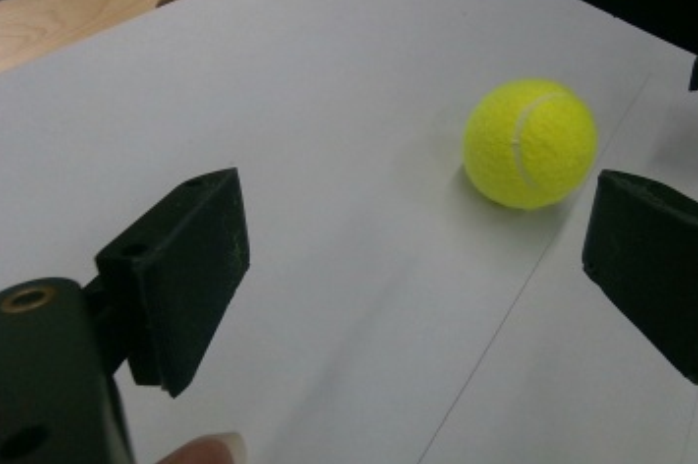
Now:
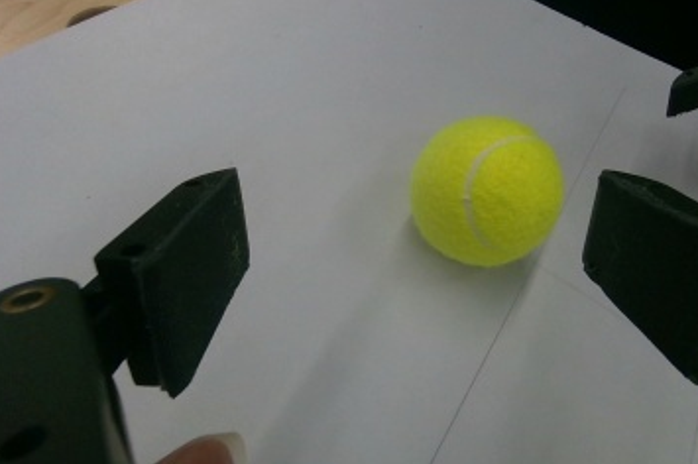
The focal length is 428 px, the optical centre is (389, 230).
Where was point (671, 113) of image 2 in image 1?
[693, 87]
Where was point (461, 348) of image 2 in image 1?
[503, 276]
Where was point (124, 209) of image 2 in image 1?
[220, 152]
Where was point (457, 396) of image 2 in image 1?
[500, 312]
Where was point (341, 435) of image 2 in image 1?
[405, 334]
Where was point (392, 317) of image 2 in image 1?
[445, 248]
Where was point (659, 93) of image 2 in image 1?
[681, 76]
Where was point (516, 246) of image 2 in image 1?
[555, 186]
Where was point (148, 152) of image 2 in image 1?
[236, 108]
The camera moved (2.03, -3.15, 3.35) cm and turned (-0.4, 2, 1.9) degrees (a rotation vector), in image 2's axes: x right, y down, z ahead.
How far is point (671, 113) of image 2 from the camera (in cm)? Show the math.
Same point in image 1: (693, 87)
Lens distortion: small
Without the rotation = (693, 87) rotated by (0.4, -2, -1.9) degrees = (667, 78)
Disparity in y = 78 - 113 = -35 px
Pixels from centre = 78 - 230 = -152 px
Depth = (focal length * move down - pixels from centre * move ahead) / disparity = (428 * (-3.15) - (-152) * 3.35) / (-35) = (-1348.2 - (-509.2)) / (-35) = -839 / (-35) = 24.0 cm
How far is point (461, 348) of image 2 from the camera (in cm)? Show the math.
Same point in image 1: (503, 276)
Lens distortion: small
Without the rotation = (503, 276) rotated by (0.4, -2, -1.9) degrees = (488, 269)
Disparity in y = 269 - 348 = -79 px
Pixels from centre = 269 - 230 = 39 px
Depth = (focal length * move down - pixels from centre * move ahead) / disparity = (428 * (-3.15) - 39 * 3.35) / (-79) = (-1348.2 - 130.65) / (-79) = -1478.85 / (-79) = 18.7 cm
